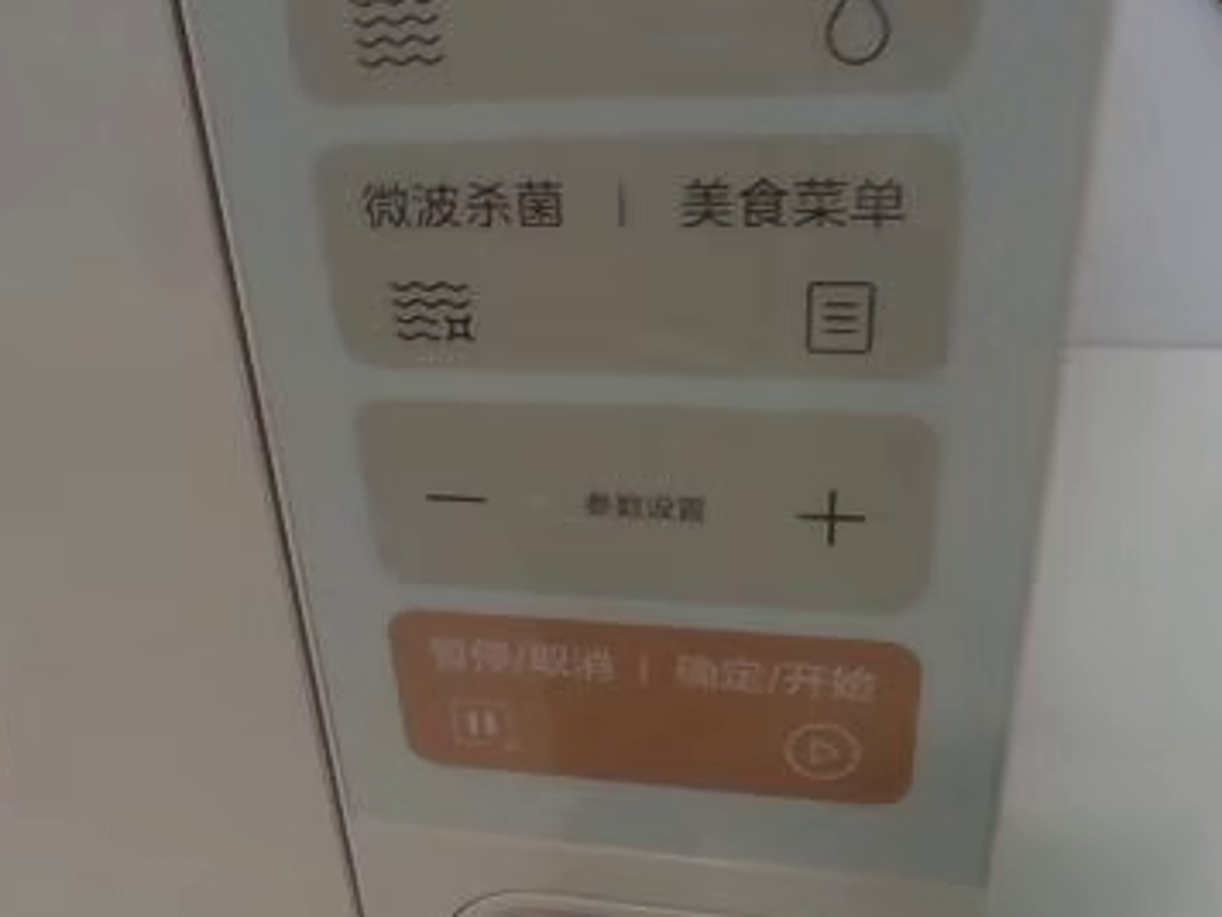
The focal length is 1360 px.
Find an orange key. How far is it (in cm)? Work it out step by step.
Location: (653, 709)
Edge pixels: (399, 690), (913, 725)
Apparent size = sqrt((913 - 399)^2 + (725 - 690)^2) = 515 px
True size: about 5.9 cm
Depth = focal length * true size / apparent size = 1360 * 5.9 / 515 = 15.6 cm
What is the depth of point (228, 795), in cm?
17.9
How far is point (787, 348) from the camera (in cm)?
12.6
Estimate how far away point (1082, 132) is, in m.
0.110
